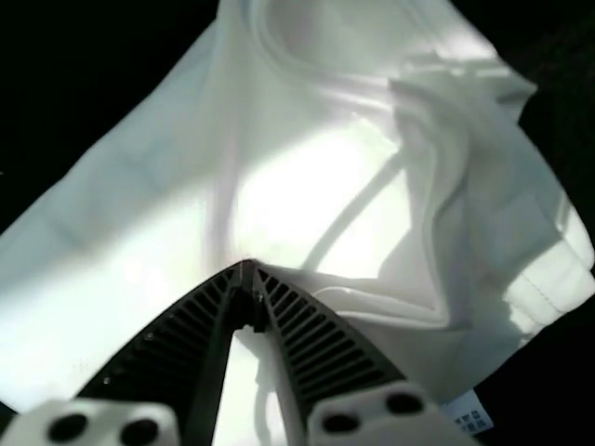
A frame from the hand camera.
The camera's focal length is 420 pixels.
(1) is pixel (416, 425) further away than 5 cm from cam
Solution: Yes
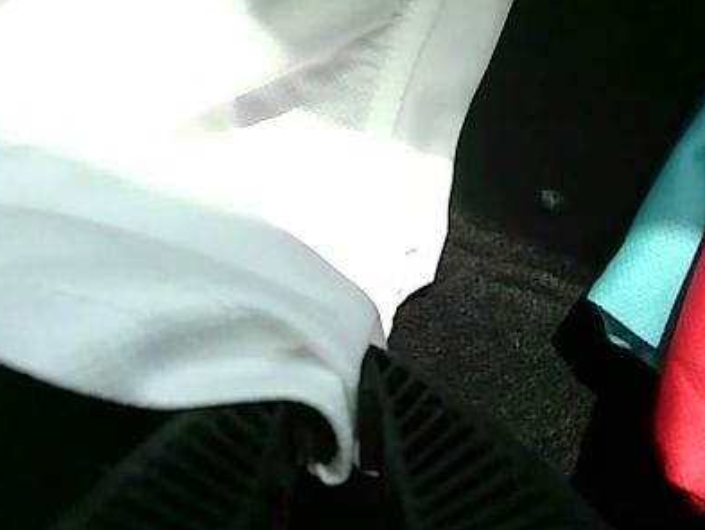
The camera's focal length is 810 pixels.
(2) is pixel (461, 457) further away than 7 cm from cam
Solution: Yes
